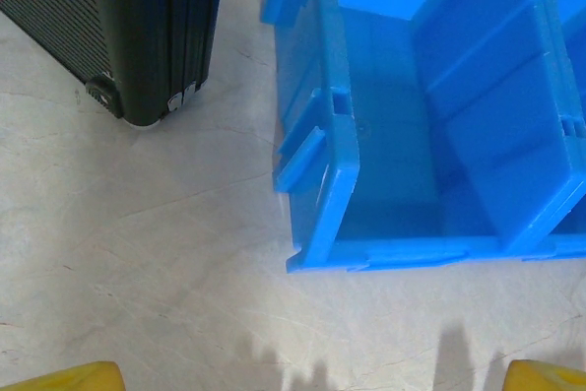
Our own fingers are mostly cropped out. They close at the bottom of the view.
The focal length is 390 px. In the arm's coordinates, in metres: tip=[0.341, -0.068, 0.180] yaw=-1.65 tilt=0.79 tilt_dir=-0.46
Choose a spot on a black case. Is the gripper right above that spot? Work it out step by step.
Black case: at (139, 52)
Where the gripper would land: (221, 359)
Error right in the picture ~ -0.056 m
Error up in the picture ~ 0.132 m
Picture right, in the arm's axes = (cos(yaw), sin(yaw)) = (cos(-1.65), sin(-1.65)) = (-0.079, -0.997)
Picture up, in the arm's axes = (-sin(yaw), cos(yaw)) = (0.997, -0.079)
Move = error right * picture right + error up * picture up = -0.056 * (-0.079, -0.997) + 0.132 * (0.997, -0.079) = (0.136, 0.045) m
Target = tip + move = (0.341, -0.068) + (0.136, 0.045) = (0.477, -0.023) m
Length of the move = sqrt(0.136**2 + 0.045**2) = 0.143 m
Lined up (within 0.02 m)? 0.143 >= 0.02, so no
